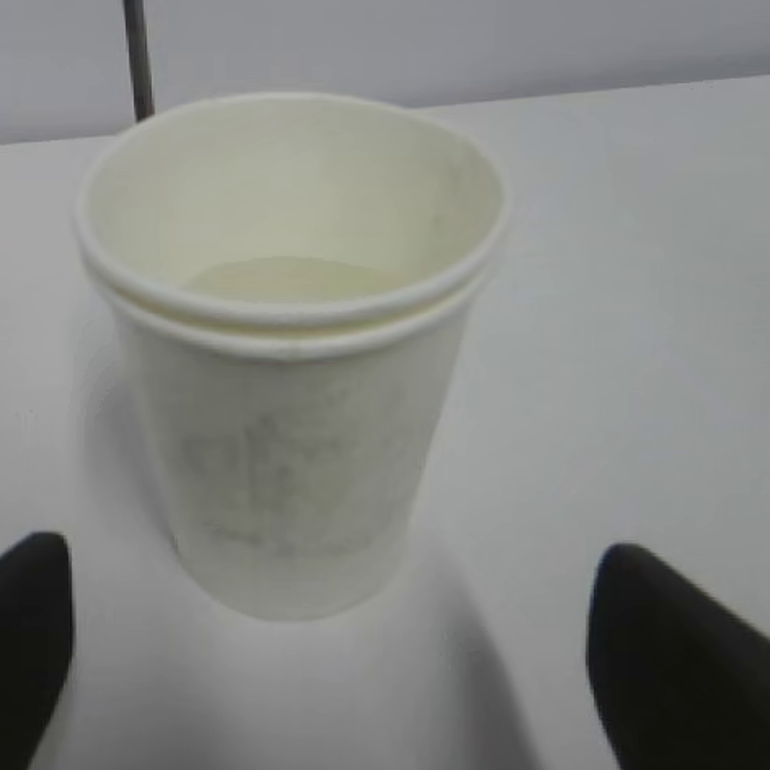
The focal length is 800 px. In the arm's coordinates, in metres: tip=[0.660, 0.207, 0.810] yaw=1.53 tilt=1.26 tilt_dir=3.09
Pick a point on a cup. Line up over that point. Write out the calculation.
Cup: pixel (291, 376)
Where the gripper would land: (330, 711)
Error right in the picture ≈ -0.008 m
Error up in the picture ≈ 0.008 m
Picture right, in the arm's axes = (cos(yaw), sin(yaw)) = (cos(1.53), sin(1.53)) = (0.041, 0.999)
Picture up, in the arm's axes = (-sin(yaw), cos(yaw)) = (-0.999, 0.041)
Move = error right × picture right + error up × picture up = -0.008 × (0.041, 0.999) + 0.008 × (-0.999, 0.041) = (-0.008, -0.008) m
Goal = tip + move = (0.660, 0.207) + (-0.008, -0.008) = (0.652, 0.199) m
Distance to move = √((-0.008)² + (-0.008)²) = 0.011 m
Already lined up (within 0.02 m)? 0.011 < 0.02, so yes
